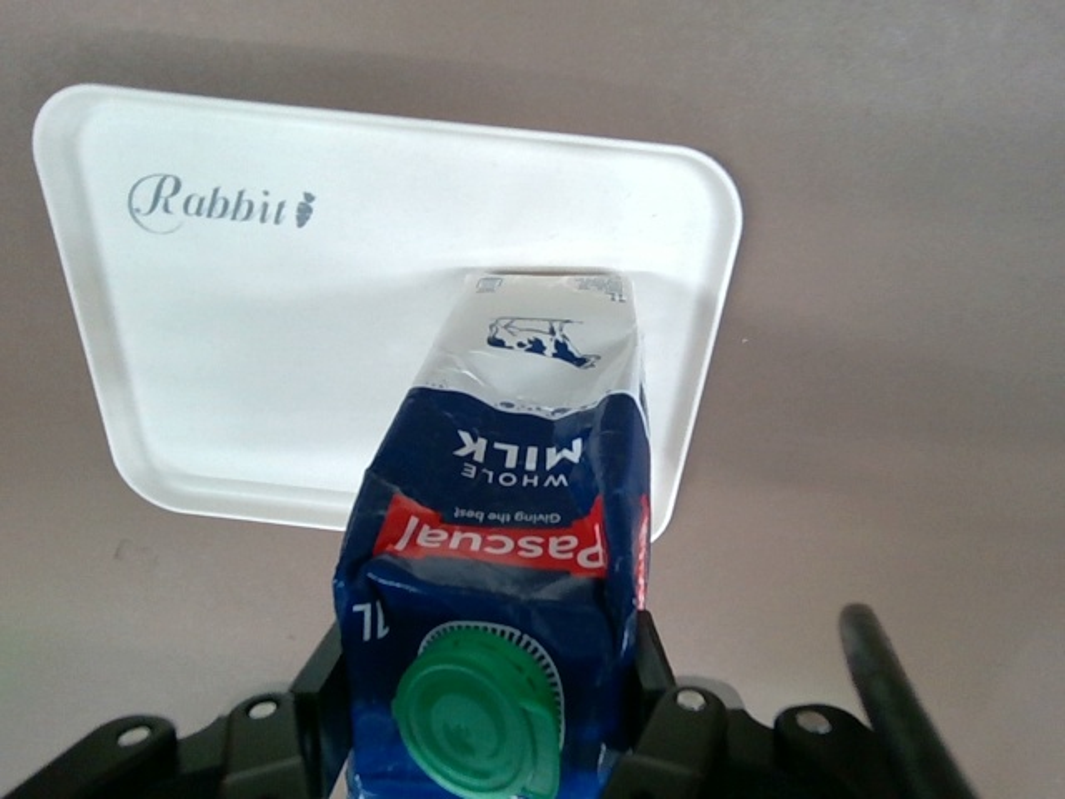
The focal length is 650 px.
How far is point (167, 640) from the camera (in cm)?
42.9
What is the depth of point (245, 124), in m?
0.270
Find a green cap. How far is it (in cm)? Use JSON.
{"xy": [475, 708], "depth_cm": 12.4}
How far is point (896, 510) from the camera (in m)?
0.356
